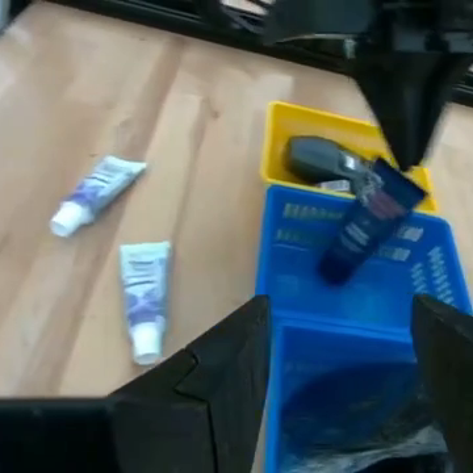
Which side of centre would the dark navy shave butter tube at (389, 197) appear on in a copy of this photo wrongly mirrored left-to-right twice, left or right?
Right
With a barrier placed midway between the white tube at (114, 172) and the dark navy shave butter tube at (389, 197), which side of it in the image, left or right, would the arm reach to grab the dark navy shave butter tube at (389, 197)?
Right
